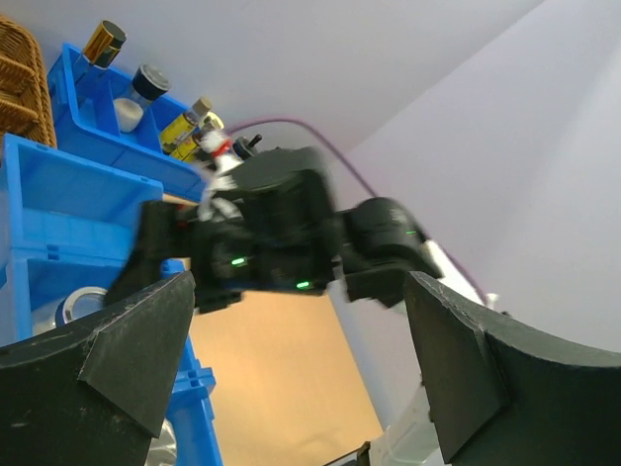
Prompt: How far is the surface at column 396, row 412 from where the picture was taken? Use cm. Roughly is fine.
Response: ~90 cm

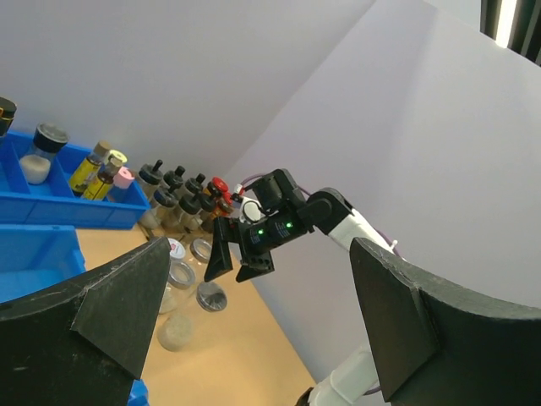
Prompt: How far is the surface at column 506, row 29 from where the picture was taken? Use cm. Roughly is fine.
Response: ~276 cm

